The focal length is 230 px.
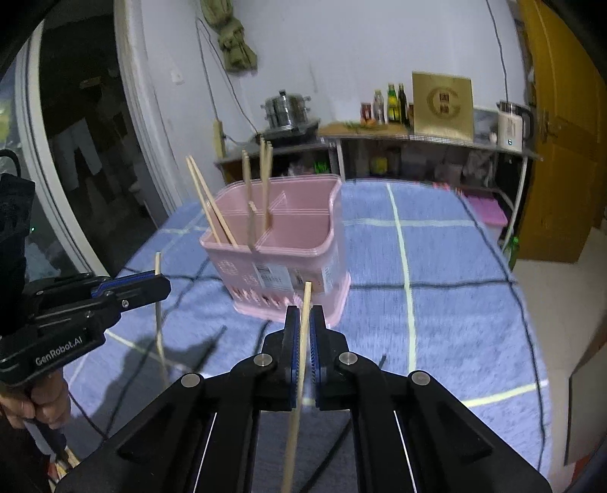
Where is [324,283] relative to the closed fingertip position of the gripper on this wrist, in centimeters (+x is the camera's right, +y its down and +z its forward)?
(2.1, -0.9, 9.3)

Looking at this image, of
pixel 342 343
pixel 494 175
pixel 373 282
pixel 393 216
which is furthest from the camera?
pixel 494 175

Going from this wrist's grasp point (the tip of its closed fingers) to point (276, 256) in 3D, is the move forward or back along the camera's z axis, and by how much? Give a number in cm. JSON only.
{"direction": "forward", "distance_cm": 8.3}

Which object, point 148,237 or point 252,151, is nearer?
point 252,151

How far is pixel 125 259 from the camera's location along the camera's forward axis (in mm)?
1974

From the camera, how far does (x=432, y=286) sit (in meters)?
0.27

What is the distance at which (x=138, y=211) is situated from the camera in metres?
2.79

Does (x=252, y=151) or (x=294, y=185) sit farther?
(x=252, y=151)

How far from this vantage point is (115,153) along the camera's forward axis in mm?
2123

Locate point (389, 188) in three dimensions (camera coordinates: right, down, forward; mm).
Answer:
(199, -150, 490)

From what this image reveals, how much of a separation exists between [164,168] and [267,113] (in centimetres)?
66.2

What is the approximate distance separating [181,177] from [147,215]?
213.7 cm

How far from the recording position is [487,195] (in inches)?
43.46

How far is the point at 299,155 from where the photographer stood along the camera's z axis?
1216 mm

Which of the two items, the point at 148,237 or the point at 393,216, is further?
the point at 148,237

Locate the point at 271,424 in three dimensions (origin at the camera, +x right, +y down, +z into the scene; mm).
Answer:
(-29, 161, 178)

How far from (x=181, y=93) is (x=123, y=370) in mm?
1329

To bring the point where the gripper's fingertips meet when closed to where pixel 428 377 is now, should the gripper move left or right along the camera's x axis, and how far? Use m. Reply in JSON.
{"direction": "right", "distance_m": 0.042}

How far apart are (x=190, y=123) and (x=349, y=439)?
56.09 inches

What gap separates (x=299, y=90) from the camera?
129.7cm

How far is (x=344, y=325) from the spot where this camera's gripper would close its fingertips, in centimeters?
14.0

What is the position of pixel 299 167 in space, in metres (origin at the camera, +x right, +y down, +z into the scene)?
(-0.011, -0.483, 1.232)

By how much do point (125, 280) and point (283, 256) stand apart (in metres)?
0.14

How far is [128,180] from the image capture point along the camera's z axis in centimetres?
249.8

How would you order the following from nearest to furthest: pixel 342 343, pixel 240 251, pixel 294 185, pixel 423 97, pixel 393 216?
pixel 342 343 → pixel 240 251 → pixel 294 185 → pixel 393 216 → pixel 423 97

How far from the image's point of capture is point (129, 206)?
2.77m

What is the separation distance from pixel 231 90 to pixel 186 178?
29.09 inches
